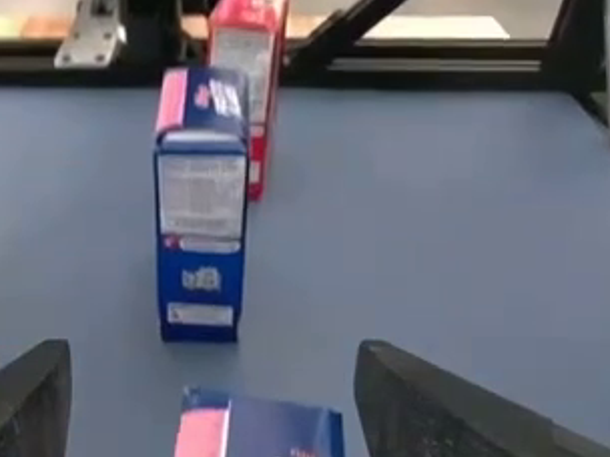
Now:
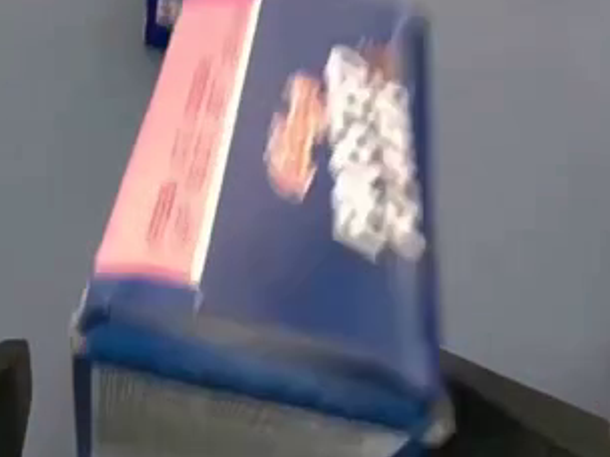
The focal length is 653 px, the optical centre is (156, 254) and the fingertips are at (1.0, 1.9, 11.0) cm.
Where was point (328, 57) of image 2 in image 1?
out of view
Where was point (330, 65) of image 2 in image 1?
out of view
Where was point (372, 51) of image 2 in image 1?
out of view
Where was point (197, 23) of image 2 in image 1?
[190, 437]
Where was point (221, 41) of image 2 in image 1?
out of view
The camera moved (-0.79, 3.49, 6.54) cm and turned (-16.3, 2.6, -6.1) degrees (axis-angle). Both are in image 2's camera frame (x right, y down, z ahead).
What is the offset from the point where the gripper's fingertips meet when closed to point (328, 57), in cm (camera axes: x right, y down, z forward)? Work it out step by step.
Same point in image 1: out of view, so can't triangulate
Depth by eye ≈ 9.1 cm
Right of the camera = (x - centre x) × depth / focal length = (328 - 156) × 9.1 / 653 = 2.4 cm
Down from the camera = (y - centre y) × depth / focal length = (57 - 254) × 9.1 / 653 = -2.7 cm
From the fingertips = (right, down, depth) - fingertips = (2.4, -2.7, 9.1) - (1.0, 1.9, 11.0) = (1.4, -4.6, -1.9) cm
Between the fingers? no
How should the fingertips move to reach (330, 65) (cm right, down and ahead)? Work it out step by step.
Same point in image 1: out of view, so can't triangulate
Depth by eye ≈ 9.1 cm
Right of the camera = (x - centre x) × depth / focal length = (330 - 156) × 9.1 / 653 = 2.4 cm
Down from the camera = (y - centre y) × depth / focal length = (65 - 254) × 9.1 / 653 = -2.6 cm
From the fingertips = (right, down, depth) - fingertips = (2.4, -2.6, 9.1) - (1.0, 1.9, 11.0) = (1.4, -4.5, -1.9) cm
Between the fingers? no
